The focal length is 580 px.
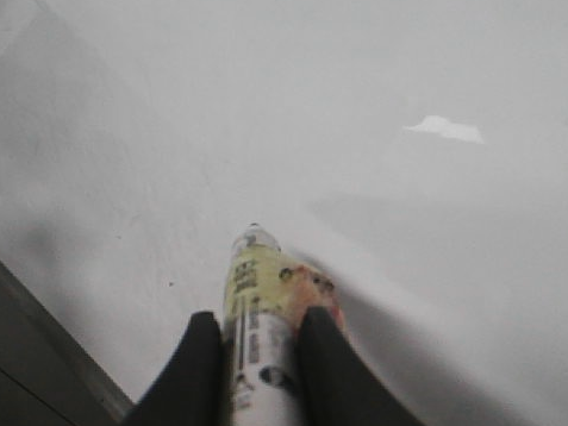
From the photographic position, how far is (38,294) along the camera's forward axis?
47.0 cm

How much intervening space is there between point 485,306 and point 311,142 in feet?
0.280

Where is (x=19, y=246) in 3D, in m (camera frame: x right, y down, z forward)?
(-0.226, 0.029, 0.493)

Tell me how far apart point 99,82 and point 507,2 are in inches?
10.09

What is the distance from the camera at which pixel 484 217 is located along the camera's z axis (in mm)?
171

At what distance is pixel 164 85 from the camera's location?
29.4 centimetres

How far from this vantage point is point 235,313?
115 mm

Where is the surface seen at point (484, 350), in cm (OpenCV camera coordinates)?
(5.8, 4.0, 17.5)

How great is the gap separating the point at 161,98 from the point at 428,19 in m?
0.160

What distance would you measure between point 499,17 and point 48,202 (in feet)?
1.188

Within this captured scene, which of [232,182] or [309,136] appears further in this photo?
[232,182]

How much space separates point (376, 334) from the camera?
0.674 feet

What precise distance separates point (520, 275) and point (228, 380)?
10.3 centimetres

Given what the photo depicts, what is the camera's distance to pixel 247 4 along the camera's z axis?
240 millimetres

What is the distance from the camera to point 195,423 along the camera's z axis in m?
0.076

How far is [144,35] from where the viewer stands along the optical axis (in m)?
0.303

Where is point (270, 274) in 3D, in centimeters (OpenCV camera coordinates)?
(-0.3, 1.4, 13.2)

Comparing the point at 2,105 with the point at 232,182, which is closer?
the point at 232,182

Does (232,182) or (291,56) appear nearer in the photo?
(291,56)

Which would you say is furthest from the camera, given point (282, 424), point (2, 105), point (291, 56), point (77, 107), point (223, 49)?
point (2, 105)

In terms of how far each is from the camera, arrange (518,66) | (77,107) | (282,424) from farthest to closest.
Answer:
1. (77,107)
2. (518,66)
3. (282,424)

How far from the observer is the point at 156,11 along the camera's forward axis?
0.962ft
